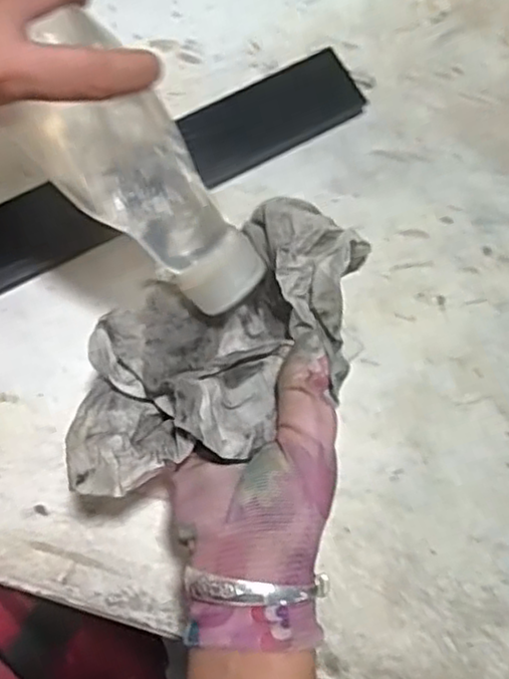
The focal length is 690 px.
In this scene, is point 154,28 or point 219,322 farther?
point 154,28

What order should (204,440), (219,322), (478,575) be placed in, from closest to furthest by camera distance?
(204,440)
(219,322)
(478,575)

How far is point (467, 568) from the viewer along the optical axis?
1.379ft

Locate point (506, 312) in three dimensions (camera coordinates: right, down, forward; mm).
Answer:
(163, -17, 465)

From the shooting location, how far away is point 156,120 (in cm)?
32.4

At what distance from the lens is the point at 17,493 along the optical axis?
15.78 inches

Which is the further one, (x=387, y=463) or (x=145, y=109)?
(x=387, y=463)

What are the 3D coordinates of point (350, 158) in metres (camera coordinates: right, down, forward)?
(0.064, -0.123, 0.479)

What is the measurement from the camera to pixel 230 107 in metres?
0.47

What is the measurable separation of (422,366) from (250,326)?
0.15 metres

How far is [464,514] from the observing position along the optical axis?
1.405 ft

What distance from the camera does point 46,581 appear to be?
0.39 m

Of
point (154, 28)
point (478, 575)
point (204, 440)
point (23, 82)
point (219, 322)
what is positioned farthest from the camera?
point (154, 28)

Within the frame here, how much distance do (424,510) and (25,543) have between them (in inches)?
9.47

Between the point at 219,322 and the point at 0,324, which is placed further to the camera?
the point at 0,324

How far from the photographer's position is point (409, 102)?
49.6 cm

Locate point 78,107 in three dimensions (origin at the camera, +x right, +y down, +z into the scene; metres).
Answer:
(-0.080, -0.104, 0.309)

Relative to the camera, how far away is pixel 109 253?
446 millimetres

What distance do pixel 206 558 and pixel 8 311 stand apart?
0.715ft

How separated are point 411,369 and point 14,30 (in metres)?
0.30

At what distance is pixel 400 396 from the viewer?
1.453ft

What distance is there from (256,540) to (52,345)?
0.20 metres

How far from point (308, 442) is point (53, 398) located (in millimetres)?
186
